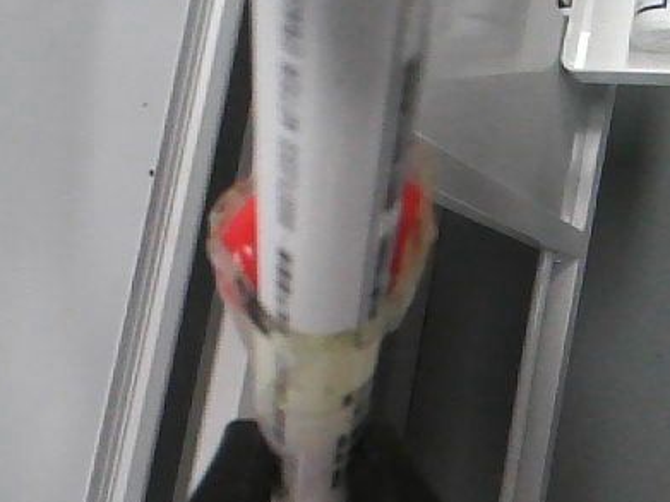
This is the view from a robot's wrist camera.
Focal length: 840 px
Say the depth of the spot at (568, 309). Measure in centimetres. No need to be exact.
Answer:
59 centimetres
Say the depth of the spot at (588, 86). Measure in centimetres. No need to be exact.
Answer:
60 centimetres
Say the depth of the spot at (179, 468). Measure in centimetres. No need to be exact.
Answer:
28 centimetres
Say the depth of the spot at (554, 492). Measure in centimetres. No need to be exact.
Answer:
98 centimetres
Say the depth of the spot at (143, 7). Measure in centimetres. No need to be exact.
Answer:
23 centimetres
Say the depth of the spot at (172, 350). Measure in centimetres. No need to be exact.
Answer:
25 centimetres
